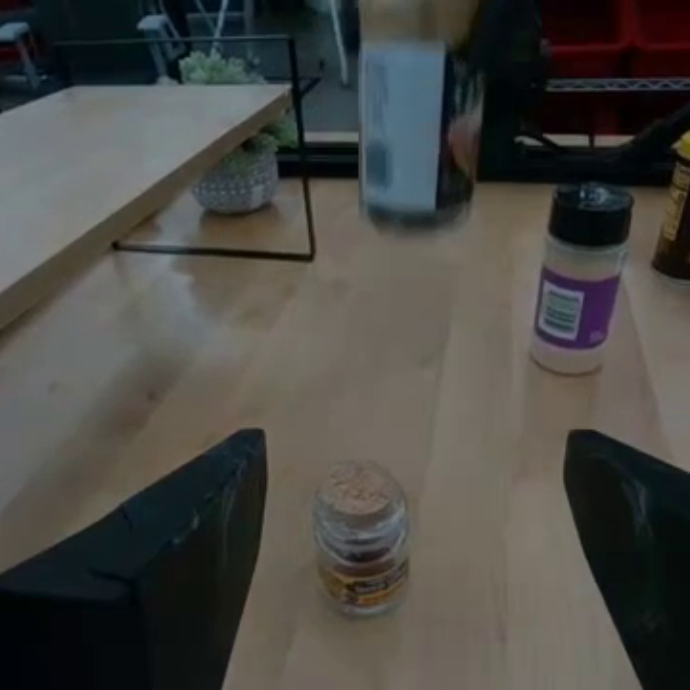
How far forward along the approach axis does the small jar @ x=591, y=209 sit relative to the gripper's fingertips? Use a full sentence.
To be level with the small jar @ x=591, y=209, the gripper must still advance 0.242 meters.
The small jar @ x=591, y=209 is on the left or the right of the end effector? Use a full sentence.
Aligning the TCP with the small jar @ x=591, y=209 requires a shift to the right.
